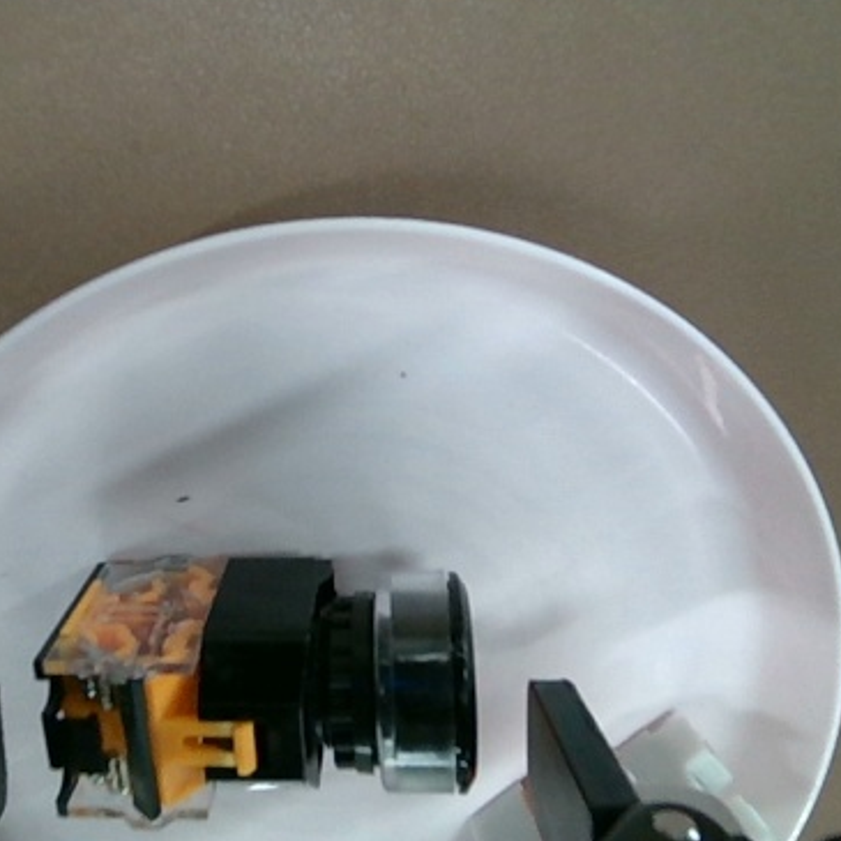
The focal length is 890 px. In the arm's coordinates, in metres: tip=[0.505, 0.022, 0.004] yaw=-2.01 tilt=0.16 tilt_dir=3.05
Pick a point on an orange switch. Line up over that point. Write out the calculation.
Orange switch: at (247, 685)
Going straight down, the gripper lands at: (263, 699)
Offset right in the picture ≈ -0.002 m
Offset up in the picture ≈ 0.020 m
Picture right, in the arm's axes = (cos(yaw), sin(yaw)) = (cos(-2.01), sin(-2.01)) = (-0.425, -0.905)
Picture up, in the arm's axes = (-sin(yaw), cos(yaw)) = (0.905, -0.425)
Move = offset right * picture right + offset up * picture up = -0.002 * (-0.425, -0.905) + 0.020 * (0.905, -0.425) = (0.019, -0.007) m
Target = tip + move = (0.505, 0.022) + (0.019, -0.007) = (0.524, 0.015) m
Distance to move = sqrt(0.019^2 + (-0.007)^2) = 0.02025 m
Lined up already (within 0.02 m)? 0.02025 >= 0.02, so no
